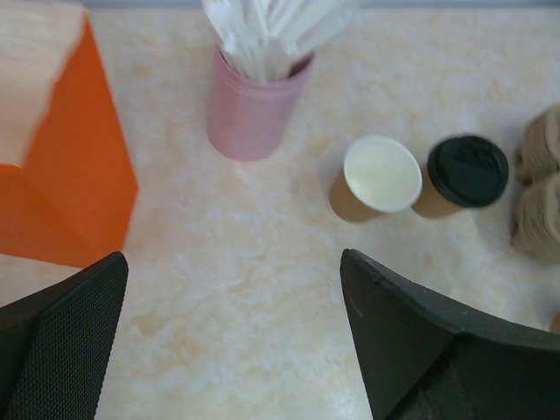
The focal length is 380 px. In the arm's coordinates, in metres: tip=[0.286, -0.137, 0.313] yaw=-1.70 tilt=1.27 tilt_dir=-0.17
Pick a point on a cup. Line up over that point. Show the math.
Cup: pixel (375, 188)
Where the gripper would land: (202, 330)
Offset right in the image ≈ 0.201 m
Offset up in the image ≈ 0.161 m
Image right, in the arm's axes = (cos(yaw), sin(yaw)) = (cos(-1.70), sin(-1.70)) = (-0.129, -0.992)
Image up, in the arm's axes = (-sin(yaw), cos(yaw)) = (0.992, -0.129)
Move = offset right × image right + offset up × image up = 0.201 × (-0.129, -0.992) + 0.161 × (0.992, -0.129) = (0.134, -0.220) m
Goal = tip + move = (0.286, -0.137) + (0.134, -0.220) = (0.420, -0.357) m
Distance to move = √(0.134² + (-0.220)²) = 0.258 m
Lined up already (within 0.02 m)? 0.258 ≥ 0.02, so no
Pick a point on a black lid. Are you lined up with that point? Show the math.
Black lid: pixel (468, 162)
Where the gripper would land: (202, 330)
Offset right in the image ≈ 0.284 m
Offset up in the image ≈ 0.172 m
Image right, in the arm's axes = (cos(yaw), sin(yaw)) = (cos(-1.70), sin(-1.70)) = (-0.129, -0.992)
Image up, in the arm's axes = (-sin(yaw), cos(yaw)) = (0.992, -0.129)
Move = offset right × image right + offset up × image up = 0.284 × (-0.129, -0.992) + 0.172 × (0.992, -0.129) = (0.134, -0.304) m
Goal = tip + move = (0.286, -0.137) + (0.134, -0.304) = (0.420, -0.441) m
Distance to move = √(0.134² + (-0.304)²) = 0.332 m
Lined up (within 0.02 m)? 0.332 ≥ 0.02, so no
